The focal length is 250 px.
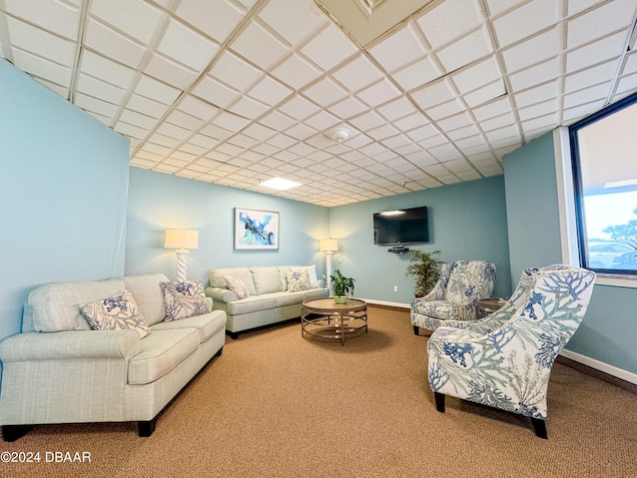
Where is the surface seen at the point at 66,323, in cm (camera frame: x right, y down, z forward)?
(-168, 56, 169)

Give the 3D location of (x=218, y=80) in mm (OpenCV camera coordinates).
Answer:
(-723, -1152, 1838)

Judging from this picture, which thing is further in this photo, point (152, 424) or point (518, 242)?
point (518, 242)

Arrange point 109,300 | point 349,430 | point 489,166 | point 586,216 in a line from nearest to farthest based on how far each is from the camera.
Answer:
point 349,430 < point 109,300 < point 586,216 < point 489,166

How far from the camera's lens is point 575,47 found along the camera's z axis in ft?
5.08

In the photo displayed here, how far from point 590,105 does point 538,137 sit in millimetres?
624

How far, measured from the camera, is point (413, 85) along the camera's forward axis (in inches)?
75.0

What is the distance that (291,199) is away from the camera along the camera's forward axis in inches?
223

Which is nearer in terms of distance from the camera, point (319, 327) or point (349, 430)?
point (349, 430)

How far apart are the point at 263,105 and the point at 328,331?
9.99 ft

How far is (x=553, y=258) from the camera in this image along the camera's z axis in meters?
2.63

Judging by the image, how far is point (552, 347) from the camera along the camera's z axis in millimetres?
1478

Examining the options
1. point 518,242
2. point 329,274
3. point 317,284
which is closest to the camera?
point 518,242

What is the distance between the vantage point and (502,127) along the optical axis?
256 cm

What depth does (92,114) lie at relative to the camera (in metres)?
2.29

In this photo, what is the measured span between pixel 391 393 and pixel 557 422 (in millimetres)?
1056

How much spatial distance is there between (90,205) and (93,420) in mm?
1772

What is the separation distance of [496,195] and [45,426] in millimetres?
5741

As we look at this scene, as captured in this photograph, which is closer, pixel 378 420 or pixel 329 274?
pixel 378 420

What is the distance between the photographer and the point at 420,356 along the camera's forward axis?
2771 millimetres

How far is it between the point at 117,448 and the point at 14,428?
686 millimetres

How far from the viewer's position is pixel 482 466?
4.26 ft

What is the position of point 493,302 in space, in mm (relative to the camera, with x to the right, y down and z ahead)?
(2027, 730, 2918)
